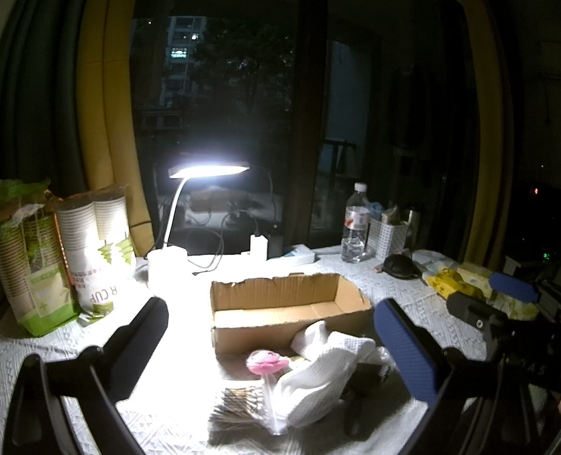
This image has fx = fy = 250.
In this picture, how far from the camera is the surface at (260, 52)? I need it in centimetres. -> 58.6 cm.
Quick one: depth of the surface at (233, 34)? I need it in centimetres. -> 53.7 cm.
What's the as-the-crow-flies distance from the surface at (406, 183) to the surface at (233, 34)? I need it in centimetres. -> 82.9 cm.
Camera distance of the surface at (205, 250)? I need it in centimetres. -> 63.2 cm.
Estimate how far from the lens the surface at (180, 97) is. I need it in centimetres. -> 54.2 cm.
